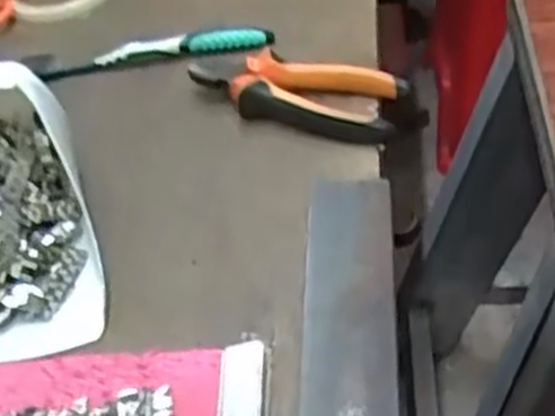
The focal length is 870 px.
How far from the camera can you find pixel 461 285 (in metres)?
1.073

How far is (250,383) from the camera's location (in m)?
0.437

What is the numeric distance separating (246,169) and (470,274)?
0.560 m

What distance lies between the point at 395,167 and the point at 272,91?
0.890 metres

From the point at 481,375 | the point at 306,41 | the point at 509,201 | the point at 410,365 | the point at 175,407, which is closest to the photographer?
the point at 175,407

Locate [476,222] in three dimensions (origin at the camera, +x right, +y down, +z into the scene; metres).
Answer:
(0.226, 0.017, 0.981)

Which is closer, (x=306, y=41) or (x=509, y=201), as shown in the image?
(x=306, y=41)

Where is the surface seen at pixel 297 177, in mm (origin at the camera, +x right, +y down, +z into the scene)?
(13, -19, 552)

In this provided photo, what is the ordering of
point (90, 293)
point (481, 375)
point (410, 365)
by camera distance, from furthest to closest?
point (481, 375)
point (410, 365)
point (90, 293)

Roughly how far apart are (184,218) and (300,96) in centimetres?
11.8

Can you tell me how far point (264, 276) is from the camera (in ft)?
1.615

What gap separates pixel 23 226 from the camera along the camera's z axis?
0.509 meters

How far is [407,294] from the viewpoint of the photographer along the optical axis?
1.099 meters

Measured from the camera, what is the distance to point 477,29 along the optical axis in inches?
53.86

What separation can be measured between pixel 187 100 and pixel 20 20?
7.64 inches

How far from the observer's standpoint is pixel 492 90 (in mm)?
862

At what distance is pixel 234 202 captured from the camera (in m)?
0.547

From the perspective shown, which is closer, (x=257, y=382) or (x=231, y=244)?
(x=257, y=382)

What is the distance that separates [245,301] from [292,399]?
0.073m

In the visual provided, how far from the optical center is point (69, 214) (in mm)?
526

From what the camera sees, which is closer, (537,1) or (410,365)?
(537,1)

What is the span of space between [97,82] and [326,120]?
0.606 ft

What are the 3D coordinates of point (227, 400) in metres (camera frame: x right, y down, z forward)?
(-0.025, 0.096, 0.431)
